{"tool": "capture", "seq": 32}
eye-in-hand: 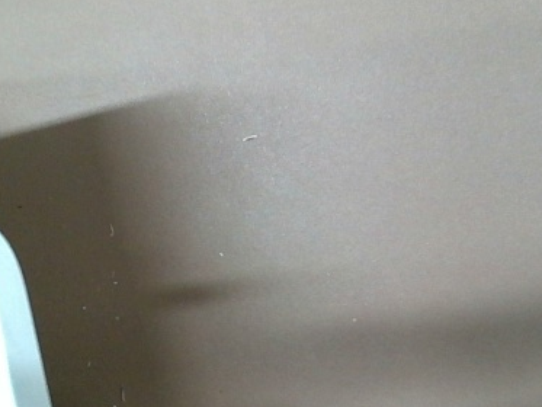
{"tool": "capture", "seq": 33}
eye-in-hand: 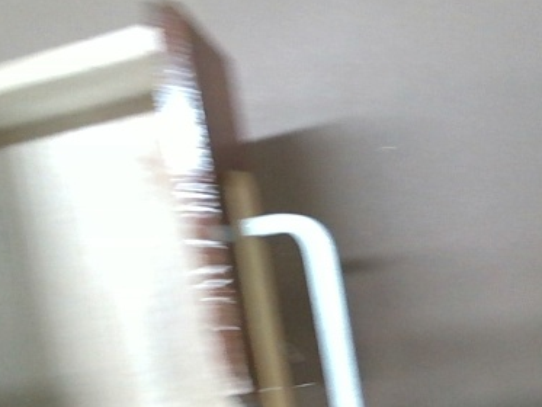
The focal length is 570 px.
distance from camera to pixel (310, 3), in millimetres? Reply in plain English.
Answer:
The distance from the camera to pixel (310, 3) is 376 mm.
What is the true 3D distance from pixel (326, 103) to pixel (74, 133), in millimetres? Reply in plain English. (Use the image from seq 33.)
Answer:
The distance separating pixel (326, 103) and pixel (74, 133) is roughly 166 mm.
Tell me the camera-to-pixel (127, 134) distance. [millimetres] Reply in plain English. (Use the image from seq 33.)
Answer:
Pixel (127, 134) lies at roughly 270 mm from the camera.
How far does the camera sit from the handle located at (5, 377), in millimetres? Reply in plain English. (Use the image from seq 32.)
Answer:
The distance from the camera to the handle located at (5, 377) is 110 mm.
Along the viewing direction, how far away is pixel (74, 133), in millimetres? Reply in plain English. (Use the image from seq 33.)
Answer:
From where the picture was taken, pixel (74, 133) is about 273 mm away.
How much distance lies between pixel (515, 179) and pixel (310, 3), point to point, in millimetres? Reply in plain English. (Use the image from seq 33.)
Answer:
The real-world distance between pixel (515, 179) and pixel (310, 3) is approximately 171 mm.
